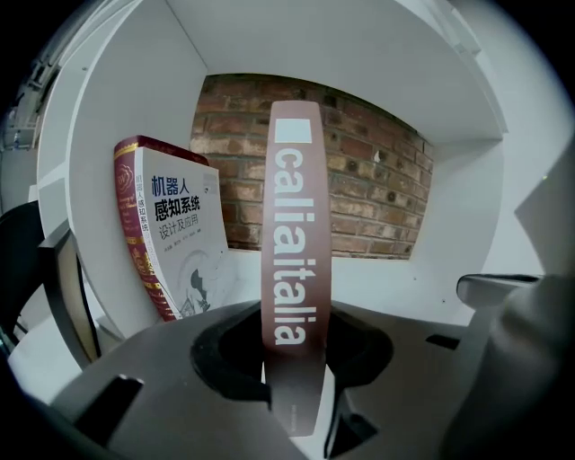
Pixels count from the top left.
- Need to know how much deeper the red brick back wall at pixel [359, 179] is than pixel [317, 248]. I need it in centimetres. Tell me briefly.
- Something like 29.8 cm.
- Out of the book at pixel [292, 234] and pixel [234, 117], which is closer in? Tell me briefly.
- The book at pixel [292, 234] is closer.
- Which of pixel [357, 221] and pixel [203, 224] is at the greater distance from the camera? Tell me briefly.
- Pixel [357, 221] is further.
